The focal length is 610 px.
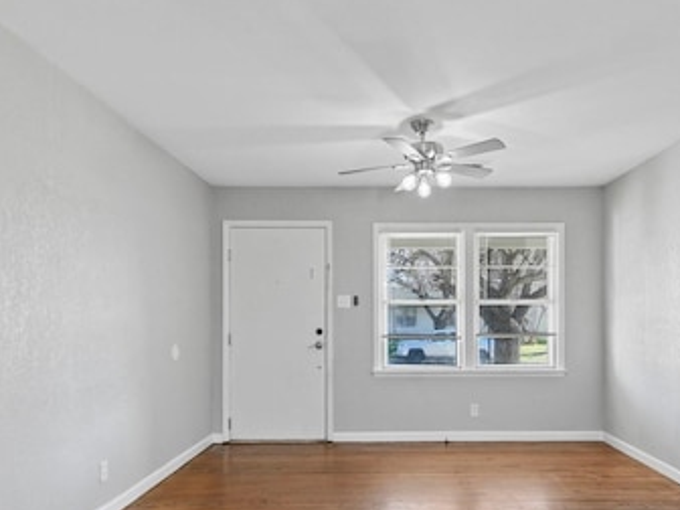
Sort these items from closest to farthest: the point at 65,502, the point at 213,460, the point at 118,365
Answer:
the point at 65,502, the point at 118,365, the point at 213,460

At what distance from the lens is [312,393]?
5569mm

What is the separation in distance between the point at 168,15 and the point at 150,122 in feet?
4.77

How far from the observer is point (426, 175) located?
4016mm

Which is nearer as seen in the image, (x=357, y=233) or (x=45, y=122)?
(x=45, y=122)

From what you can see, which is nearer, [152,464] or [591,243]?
[152,464]

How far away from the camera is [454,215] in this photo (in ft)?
18.6

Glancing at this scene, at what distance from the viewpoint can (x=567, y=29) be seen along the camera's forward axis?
2.66 meters

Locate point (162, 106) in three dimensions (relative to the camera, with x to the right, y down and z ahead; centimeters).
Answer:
(-100, -83, 371)

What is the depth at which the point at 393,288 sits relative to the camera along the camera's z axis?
5.76m

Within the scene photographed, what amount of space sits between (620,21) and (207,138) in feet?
8.84

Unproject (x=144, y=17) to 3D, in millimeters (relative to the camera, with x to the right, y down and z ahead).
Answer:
(-783, -949, 2683)

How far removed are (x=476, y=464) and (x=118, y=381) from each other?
2.68 metres

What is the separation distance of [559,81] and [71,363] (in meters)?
2.90

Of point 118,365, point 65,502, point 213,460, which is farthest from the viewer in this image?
point 213,460

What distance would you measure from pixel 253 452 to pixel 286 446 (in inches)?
12.9

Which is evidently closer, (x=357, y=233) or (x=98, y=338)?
(x=98, y=338)

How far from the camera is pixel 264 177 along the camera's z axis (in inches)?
212

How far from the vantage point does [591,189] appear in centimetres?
563

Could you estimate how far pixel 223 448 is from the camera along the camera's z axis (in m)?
5.36

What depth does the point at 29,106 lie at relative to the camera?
118 inches

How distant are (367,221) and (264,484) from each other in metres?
2.57

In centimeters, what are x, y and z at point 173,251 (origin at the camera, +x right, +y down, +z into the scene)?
(-125, 0, 478)
